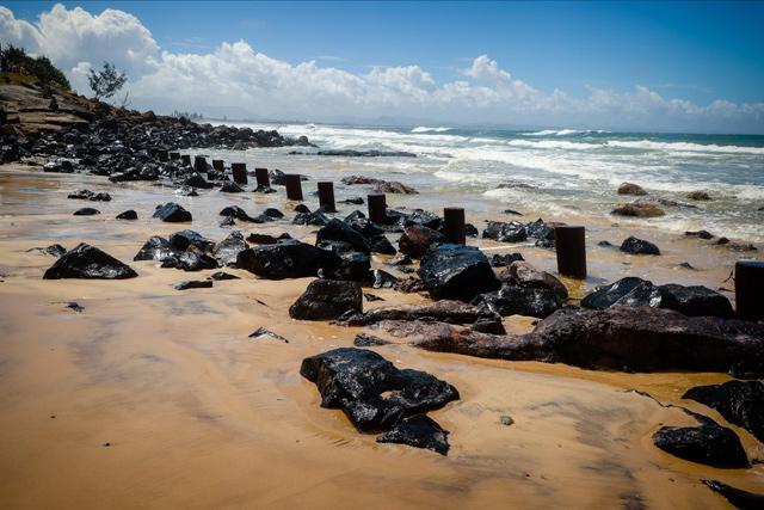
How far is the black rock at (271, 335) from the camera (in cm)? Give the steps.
Edge pixels: (247, 335), (289, 341)
True span ≈ 34.6 cm
Span in pixels = sqrt((289 - 247)^2 + (341 - 335)^2) = 42 px
Focal length ≈ 500 px
Distance = focal length * true span / span in pixels = 500 * 34.6 / 42 = 411.9 cm
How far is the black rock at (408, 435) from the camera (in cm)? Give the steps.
Edge pixels: (377, 437), (449, 451)
True span ≈ 38.3 cm
Span in pixels = sqrt((449 - 377)^2 + (451 - 437)^2) = 73 px
Distance = focal length * true span / span in pixels = 500 * 38.3 / 73 = 262.3 cm
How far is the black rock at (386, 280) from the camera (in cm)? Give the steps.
Edge pixels: (373, 280), (398, 280)
True span ≈ 33.5 cm
Span in pixels = 398 - 373 = 25 px
Distance = focal length * true span / span in pixels = 500 * 33.5 / 25 = 670.0 cm
